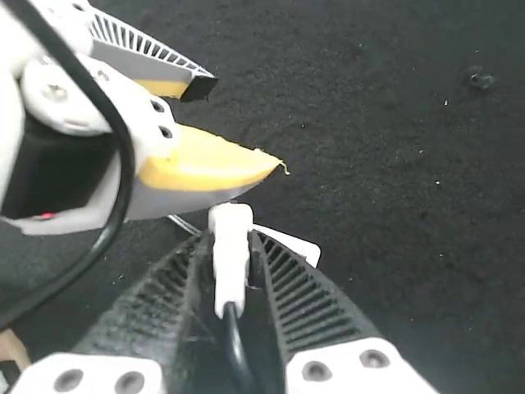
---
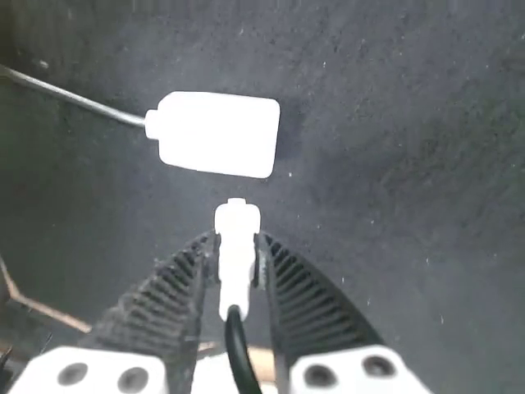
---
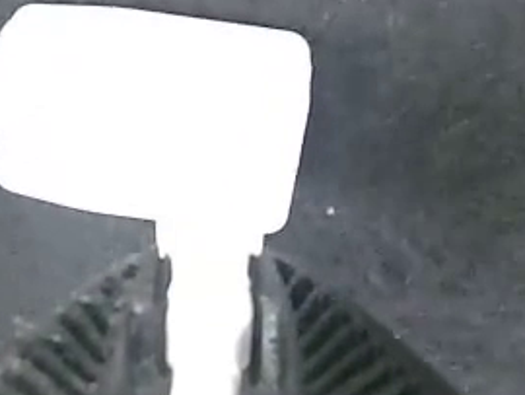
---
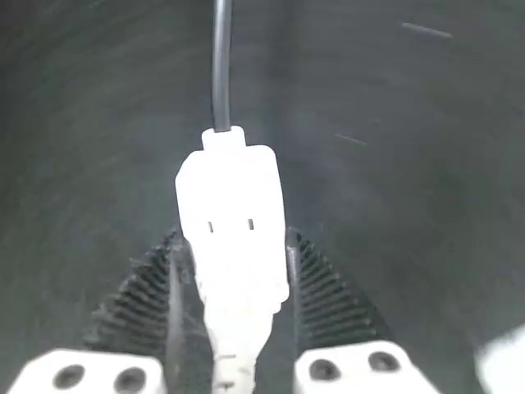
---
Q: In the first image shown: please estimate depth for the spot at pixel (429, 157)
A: The spot at pixel (429, 157) sits about 23.3 cm away.
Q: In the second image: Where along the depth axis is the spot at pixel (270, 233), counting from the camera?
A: Depth: 19.0 cm.
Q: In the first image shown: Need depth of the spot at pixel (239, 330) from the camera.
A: I'd estimate 10.7 cm.
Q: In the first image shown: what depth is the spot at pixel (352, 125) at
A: Approximately 24.1 cm.
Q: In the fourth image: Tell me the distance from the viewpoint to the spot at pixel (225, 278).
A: I'd estimate 11.9 cm.
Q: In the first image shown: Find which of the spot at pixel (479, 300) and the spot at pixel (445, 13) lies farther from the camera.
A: Looks like the spot at pixel (445, 13).
